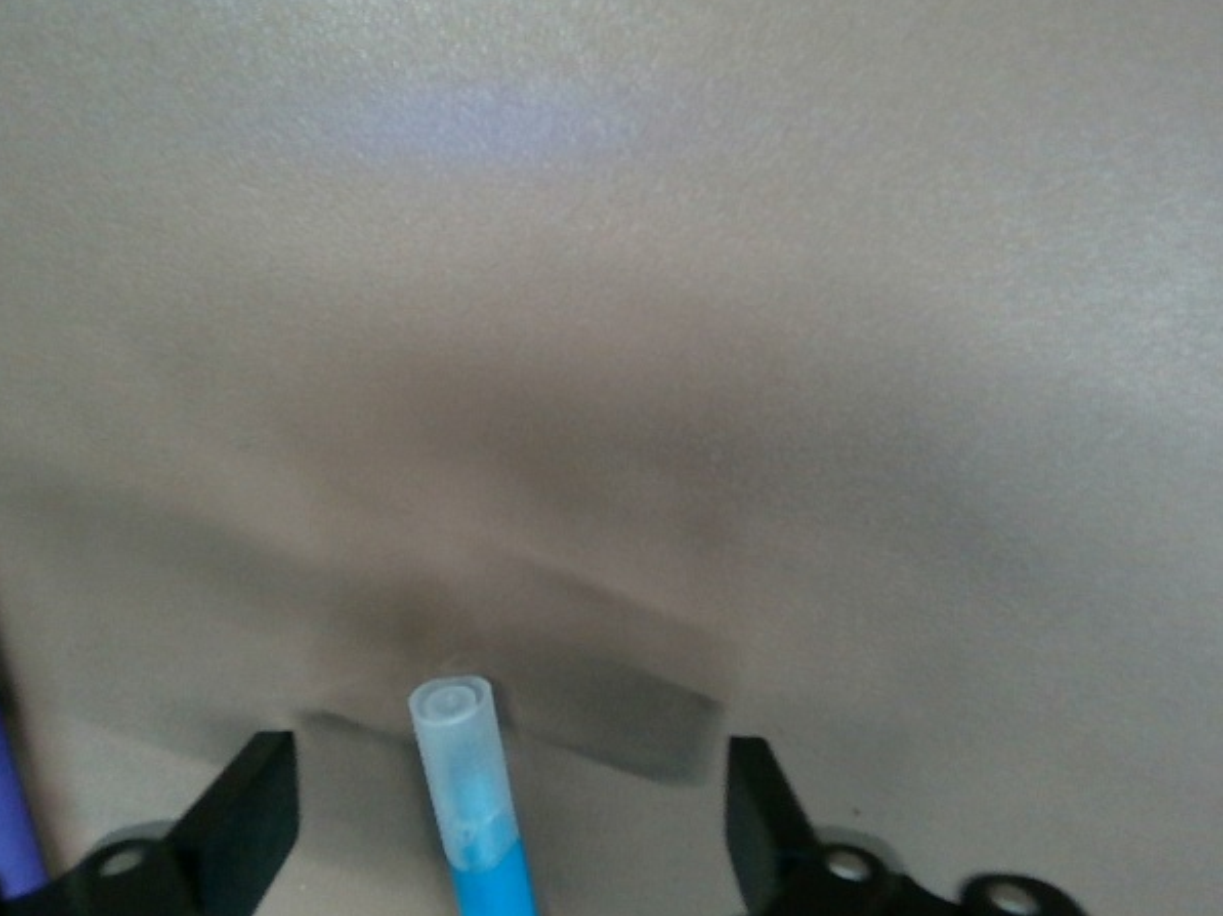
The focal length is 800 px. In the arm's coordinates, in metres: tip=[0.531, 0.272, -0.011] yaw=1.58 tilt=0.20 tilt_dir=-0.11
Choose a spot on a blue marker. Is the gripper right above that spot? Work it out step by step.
Blue marker: pixel (455, 724)
Going straight down, the gripper lands at: (520, 761)
Error right in the picture: about -0.011 m
Error up in the picture: about 0.016 m
Picture right, in the arm's axes = (cos(yaw), sin(yaw)) = (cos(1.58), sin(1.58)) = (-0.009, 1.000)
Picture up, in the arm's axes = (-sin(yaw), cos(yaw)) = (-1.000, -0.009)
Move = error right * picture right + error up * picture up = -0.011 * (-0.009, 1.000) + 0.016 * (-1.000, -0.009) = (-0.016, -0.011) m
Goal = tip + move = (0.531, 0.272) + (-0.016, -0.011) = (0.515, 0.261) m
Length of the move = sqrt((-0.016)^2 + (-0.011)^2) = 0.019 m
Lined up (within 0.02 m)? 0.019 < 0.02, so yes
